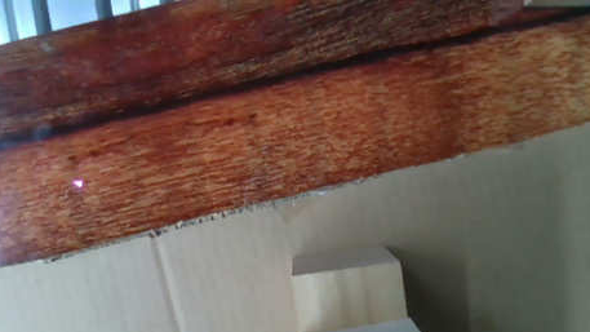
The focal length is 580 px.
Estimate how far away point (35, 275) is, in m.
0.383
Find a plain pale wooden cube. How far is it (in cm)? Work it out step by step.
Position in the image: (347, 283)
Endpoints: (295, 296), (401, 283)
Apparent size = √((401 - 295)² + (296 - 283)²) = 107 px
Physical size ≈ 5.7 cm
Distance from the camera = focal length · physical size / apparent size = 580 · 5.7 / 107 = 30.9 cm
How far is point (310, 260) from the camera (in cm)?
35.2
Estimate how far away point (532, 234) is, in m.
0.362
